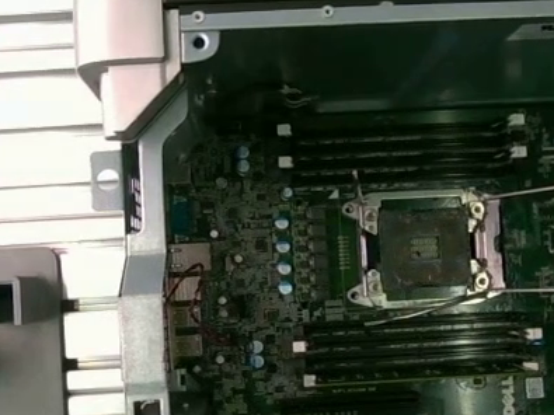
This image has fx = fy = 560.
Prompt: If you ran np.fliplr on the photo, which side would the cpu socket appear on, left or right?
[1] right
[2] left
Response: 2

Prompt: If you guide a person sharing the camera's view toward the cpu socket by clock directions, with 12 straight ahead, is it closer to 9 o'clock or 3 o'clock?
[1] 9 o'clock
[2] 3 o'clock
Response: 2

